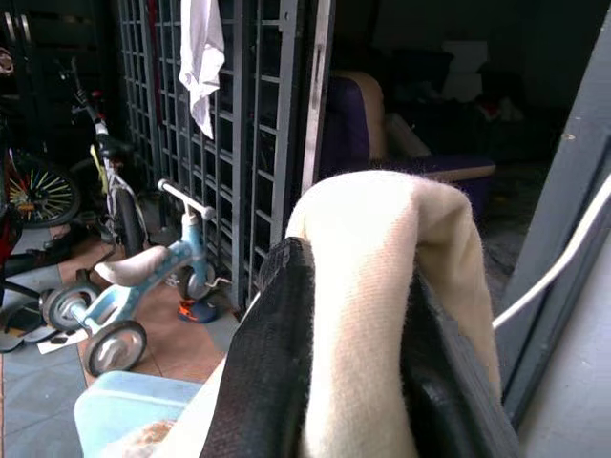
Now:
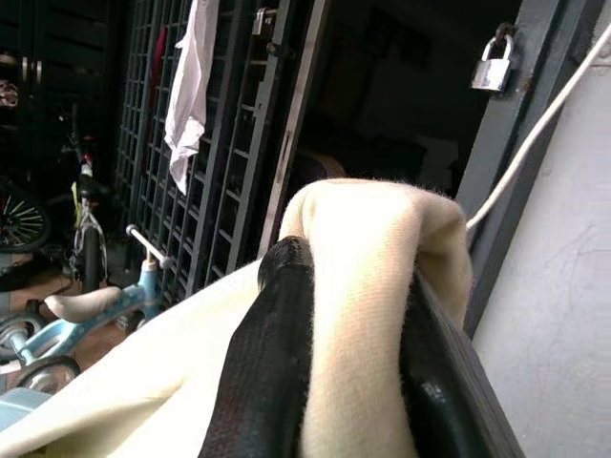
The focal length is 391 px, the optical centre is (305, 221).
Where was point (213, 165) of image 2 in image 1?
[240, 98]
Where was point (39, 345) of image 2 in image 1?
[100, 313]
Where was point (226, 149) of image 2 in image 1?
[252, 77]
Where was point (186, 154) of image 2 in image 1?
[206, 92]
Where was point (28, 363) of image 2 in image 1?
[94, 331]
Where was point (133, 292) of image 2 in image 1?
[178, 249]
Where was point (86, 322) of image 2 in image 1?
[139, 285]
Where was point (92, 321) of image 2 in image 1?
[145, 283]
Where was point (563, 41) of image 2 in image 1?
out of view
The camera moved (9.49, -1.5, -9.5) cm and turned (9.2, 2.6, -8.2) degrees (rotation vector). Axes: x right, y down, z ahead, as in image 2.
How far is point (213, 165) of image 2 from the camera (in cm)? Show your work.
Match in image 1: (240, 98)
Lens distortion: small
With the camera's turn undone = (240, 98) rotated by (-9.2, -2.6, 8.2) degrees = (238, 154)
Shift in x = 238 - 213 = 25 px
Pixels from centre = 238 - 305 = -67 px
Depth = (focal length × move right - pixels from centre × move ahead) / shift = (391 × 9.49 - (-67) × (-9.5)) / 25 = (3710.59 - 636.5) / 25 = 3074.09 / 25 = 123.0 cm
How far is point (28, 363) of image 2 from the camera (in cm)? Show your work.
Match in image 1: (94, 331)
Lens distortion: small
With the camera's turn undone = (94, 331) rotated by (-9.2, -2.6, 8.2) degrees = (38, 370)
Shift in x = 38 - 28 = 10 px
Pixels from centre = 38 - 305 = -267 px
Depth = (focal length × move right - pixels from centre × move ahead) / shift = (391 × 9.49 - (-267) × (-9.5)) / 10 = (3710.59 - 2536.5) / 10 = 1174.09 / 10 = 117.4 cm
